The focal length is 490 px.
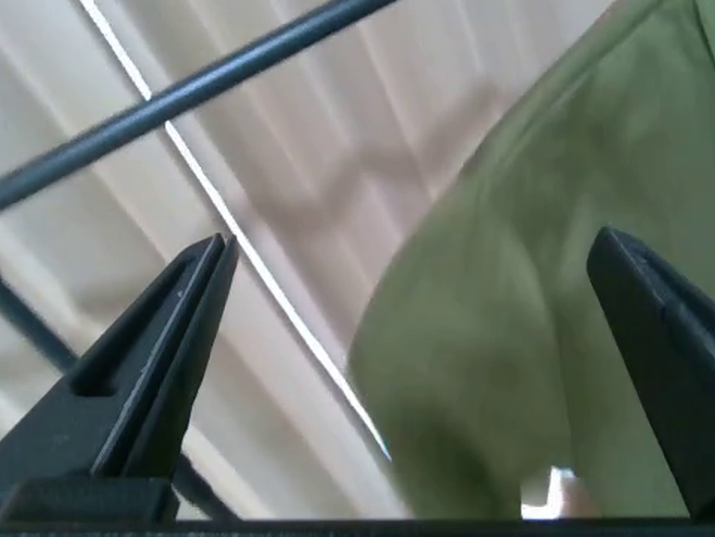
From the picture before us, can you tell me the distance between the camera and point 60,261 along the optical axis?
1.979 feet

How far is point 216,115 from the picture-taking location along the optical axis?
1.937 ft

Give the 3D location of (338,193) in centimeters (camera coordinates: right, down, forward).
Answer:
(-2.6, -10.3, 67.4)

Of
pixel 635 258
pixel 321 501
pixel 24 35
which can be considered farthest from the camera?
pixel 321 501

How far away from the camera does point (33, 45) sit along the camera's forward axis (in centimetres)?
52.2

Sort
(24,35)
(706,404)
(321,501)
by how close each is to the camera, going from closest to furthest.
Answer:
1. (706,404)
2. (24,35)
3. (321,501)

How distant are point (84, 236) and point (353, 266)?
363 millimetres

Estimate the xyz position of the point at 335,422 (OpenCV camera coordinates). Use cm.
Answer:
(-3.8, 26.2, 83.4)

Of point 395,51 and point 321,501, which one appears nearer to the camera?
point 395,51

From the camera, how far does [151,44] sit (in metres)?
0.542

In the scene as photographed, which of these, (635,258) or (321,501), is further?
(321,501)

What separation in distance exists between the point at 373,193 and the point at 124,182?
1.023 feet

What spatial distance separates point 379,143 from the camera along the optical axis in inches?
25.79

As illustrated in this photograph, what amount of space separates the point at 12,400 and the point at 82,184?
31.8 centimetres

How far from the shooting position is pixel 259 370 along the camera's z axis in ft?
2.597

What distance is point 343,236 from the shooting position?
0.723 metres

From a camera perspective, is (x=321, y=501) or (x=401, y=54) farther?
(x=321, y=501)

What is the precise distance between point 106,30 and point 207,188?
0.194 metres

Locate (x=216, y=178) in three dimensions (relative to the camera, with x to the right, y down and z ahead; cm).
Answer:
(-17.4, -11.1, 60.8)

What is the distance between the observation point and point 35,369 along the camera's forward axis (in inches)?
26.42

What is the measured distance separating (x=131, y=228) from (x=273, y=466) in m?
0.484

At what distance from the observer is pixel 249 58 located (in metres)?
0.332

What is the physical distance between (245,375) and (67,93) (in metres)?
0.468
